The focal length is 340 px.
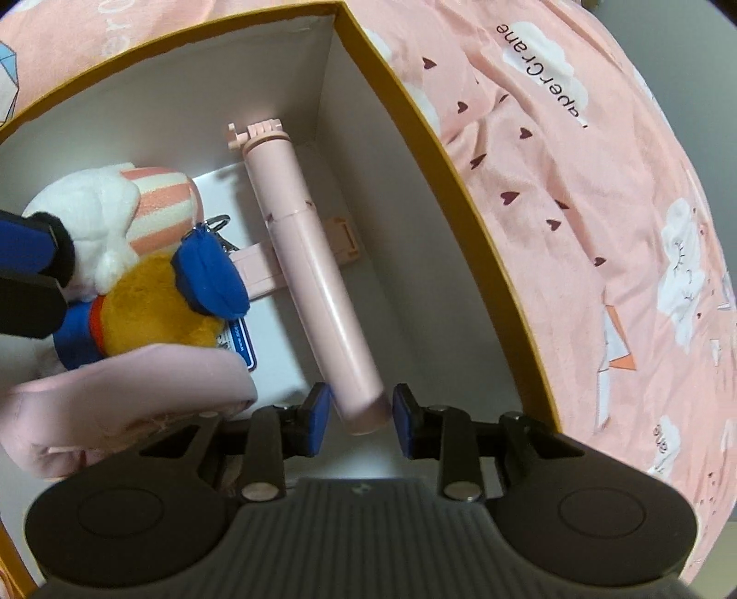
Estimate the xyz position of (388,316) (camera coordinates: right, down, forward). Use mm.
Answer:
(20, 1, 217)

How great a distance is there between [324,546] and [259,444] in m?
0.036

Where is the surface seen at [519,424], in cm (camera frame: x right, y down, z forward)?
(4.4, 3.0, 8.3)

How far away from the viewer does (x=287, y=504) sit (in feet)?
0.170

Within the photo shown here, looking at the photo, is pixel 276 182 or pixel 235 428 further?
pixel 276 182

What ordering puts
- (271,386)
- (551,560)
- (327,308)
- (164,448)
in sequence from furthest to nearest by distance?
1. (271,386)
2. (327,308)
3. (164,448)
4. (551,560)

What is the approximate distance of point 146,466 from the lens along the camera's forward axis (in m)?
0.055

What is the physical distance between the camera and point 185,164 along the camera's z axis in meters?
0.178

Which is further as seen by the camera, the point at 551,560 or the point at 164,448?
the point at 164,448

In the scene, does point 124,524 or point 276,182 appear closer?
point 124,524

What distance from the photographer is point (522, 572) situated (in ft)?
0.114

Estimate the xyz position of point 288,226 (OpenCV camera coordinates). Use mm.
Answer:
(-30, -38, 143)

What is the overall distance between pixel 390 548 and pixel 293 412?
0.063 meters

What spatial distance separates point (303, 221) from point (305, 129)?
10.6 centimetres

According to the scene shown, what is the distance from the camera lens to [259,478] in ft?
0.200

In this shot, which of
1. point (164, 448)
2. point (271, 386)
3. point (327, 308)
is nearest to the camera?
point (164, 448)

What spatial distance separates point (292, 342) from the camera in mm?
205

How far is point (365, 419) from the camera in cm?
13.9

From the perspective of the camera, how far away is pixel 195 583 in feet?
0.105

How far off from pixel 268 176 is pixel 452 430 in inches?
5.09

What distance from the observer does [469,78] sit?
0.259 m

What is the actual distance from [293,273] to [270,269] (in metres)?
0.046
